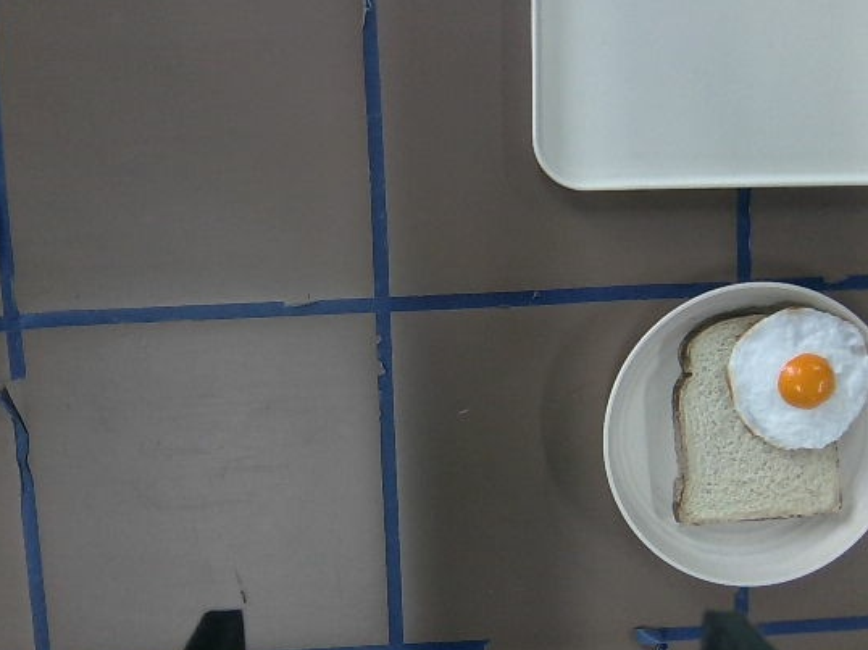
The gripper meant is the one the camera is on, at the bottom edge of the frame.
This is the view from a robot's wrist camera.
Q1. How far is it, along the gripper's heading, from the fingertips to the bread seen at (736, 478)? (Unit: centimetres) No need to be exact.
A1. 33 centimetres

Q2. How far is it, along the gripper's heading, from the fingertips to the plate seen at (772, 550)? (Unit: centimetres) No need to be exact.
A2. 33 centimetres

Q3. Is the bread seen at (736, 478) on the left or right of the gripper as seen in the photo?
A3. right

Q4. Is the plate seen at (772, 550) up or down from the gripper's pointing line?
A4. down

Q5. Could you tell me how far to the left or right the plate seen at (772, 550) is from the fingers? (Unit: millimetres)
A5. 229 millimetres right

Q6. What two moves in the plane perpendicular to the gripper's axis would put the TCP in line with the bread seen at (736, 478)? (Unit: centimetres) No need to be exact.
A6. 20 centimetres right, 6 centimetres down

